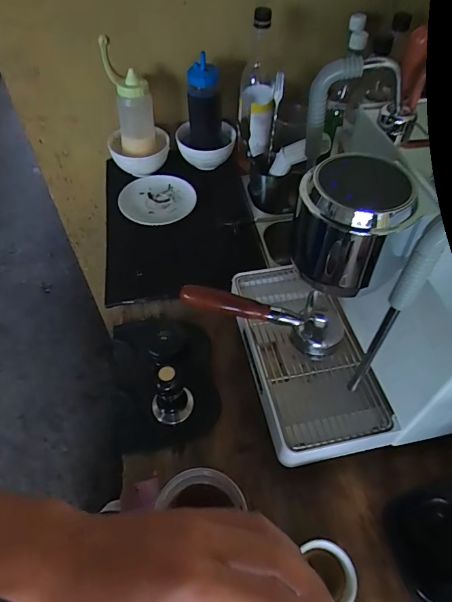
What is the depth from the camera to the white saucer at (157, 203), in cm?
84.2
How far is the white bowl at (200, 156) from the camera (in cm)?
92.2
